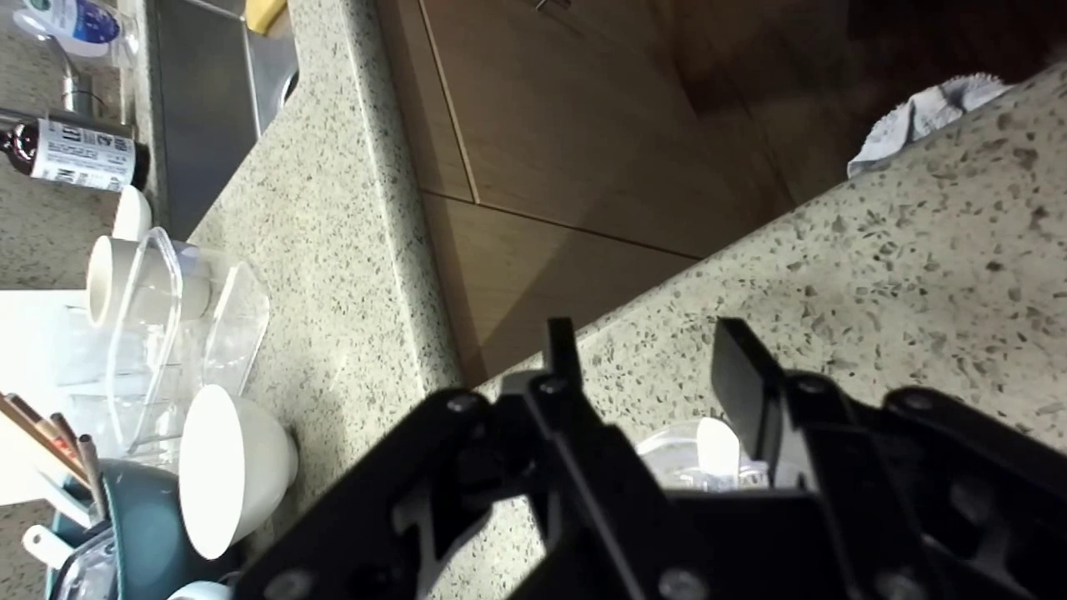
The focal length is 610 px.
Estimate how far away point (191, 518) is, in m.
0.48
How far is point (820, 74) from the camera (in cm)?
108.3
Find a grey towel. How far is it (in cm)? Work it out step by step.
Pixel: (920, 116)
Edges: (860, 149), (992, 76)
Span in the image = √((992 − 860)² + (149 − 76)²) = 151 px
Actual span ≈ 6.9 cm
Depth = focal length × actual span / span in the image = 610 × 6.9 / 151 = 27.9 cm
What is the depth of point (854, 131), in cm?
103.8
